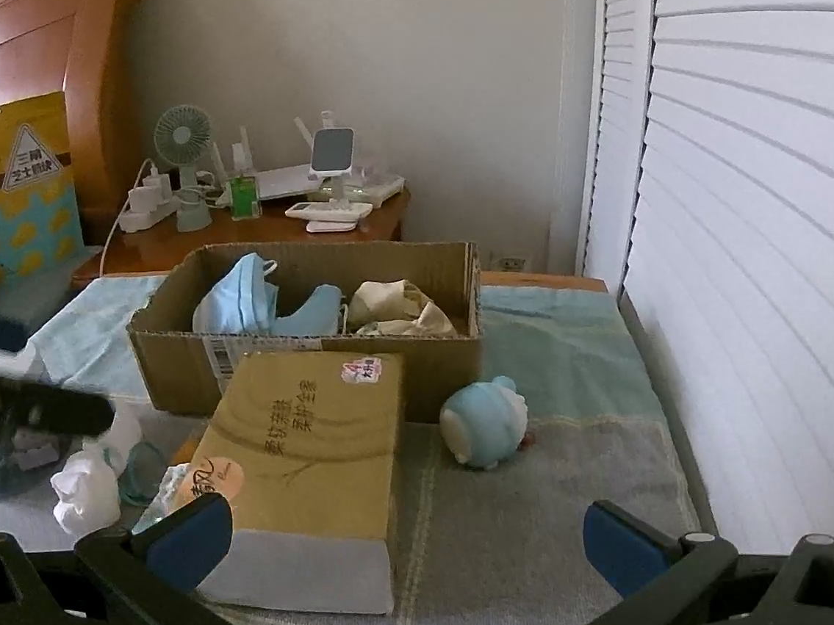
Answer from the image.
Q1. I want the one farther from the camera, the open cardboard box or the small green fan.
A1. The small green fan

Q2. For my lab report, what is the width of the light blue plush toy? A rough figure will do.
A2. 2in

Q3. Pick the nearer of the light blue plush toy and the crumpled cream cloth.
A3. The light blue plush toy

Q4. Checking: how far is the yellow tissue pack from my camera right now? A rough figure will do.
A4. 9in

